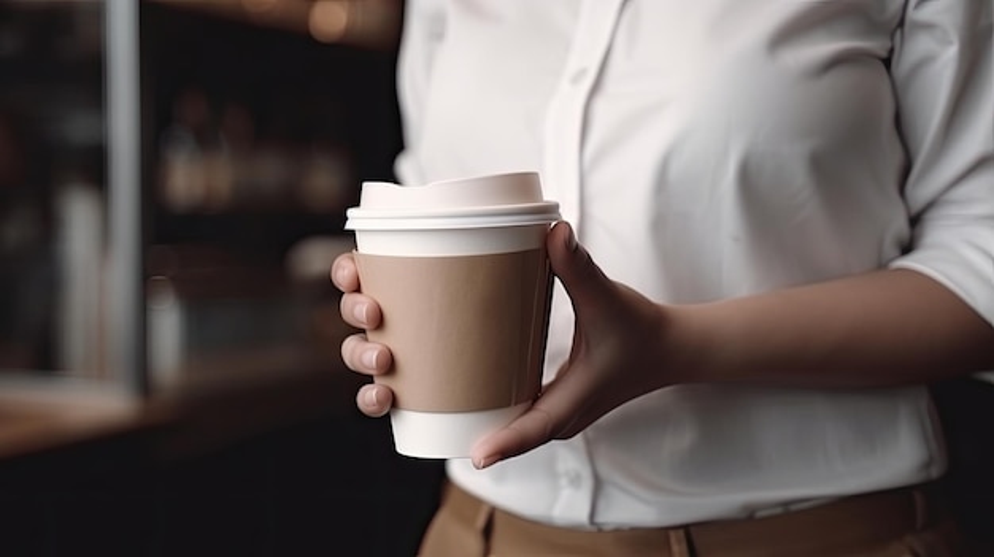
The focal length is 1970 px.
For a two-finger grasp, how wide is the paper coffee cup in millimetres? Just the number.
74
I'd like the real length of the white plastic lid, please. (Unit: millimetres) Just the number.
88
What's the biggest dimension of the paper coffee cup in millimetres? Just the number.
117
